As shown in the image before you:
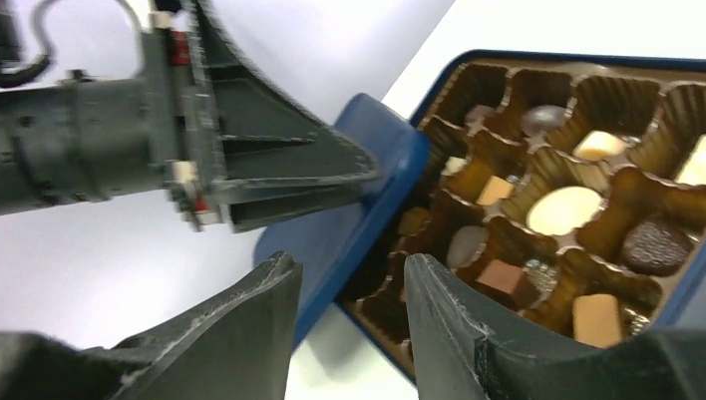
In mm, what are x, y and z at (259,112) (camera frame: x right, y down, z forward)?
(-44, -42, 206)

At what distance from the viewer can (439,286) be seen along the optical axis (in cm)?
10.5

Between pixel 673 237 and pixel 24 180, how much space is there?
284 mm

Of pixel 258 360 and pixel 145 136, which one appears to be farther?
pixel 145 136

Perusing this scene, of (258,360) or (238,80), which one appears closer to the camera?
(258,360)

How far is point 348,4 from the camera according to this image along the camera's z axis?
43.4cm

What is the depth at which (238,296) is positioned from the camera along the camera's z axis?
0.098 metres

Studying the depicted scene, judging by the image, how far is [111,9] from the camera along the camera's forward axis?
347 millimetres

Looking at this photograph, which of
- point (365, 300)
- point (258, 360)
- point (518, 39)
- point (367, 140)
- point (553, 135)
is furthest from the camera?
point (518, 39)

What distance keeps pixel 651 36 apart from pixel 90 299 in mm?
513

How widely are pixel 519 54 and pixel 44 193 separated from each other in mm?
255

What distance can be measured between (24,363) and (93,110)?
0.626ft

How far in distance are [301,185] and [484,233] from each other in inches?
4.15

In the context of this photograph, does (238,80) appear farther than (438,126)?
No

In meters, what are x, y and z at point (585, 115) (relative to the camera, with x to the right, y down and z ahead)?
(0.122, -0.044, 0.223)

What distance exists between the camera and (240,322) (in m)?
0.083

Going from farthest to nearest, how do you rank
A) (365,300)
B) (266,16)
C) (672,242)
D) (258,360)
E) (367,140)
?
(266,16) > (367,140) > (365,300) > (672,242) > (258,360)

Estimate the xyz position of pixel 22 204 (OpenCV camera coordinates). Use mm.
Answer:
(-152, 2, 200)

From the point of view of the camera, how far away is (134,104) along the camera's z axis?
0.196 metres

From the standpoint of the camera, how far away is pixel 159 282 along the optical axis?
455 millimetres

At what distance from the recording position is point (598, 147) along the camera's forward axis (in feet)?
0.694

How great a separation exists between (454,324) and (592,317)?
13.6 cm

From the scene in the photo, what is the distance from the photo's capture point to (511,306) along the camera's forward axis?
204mm
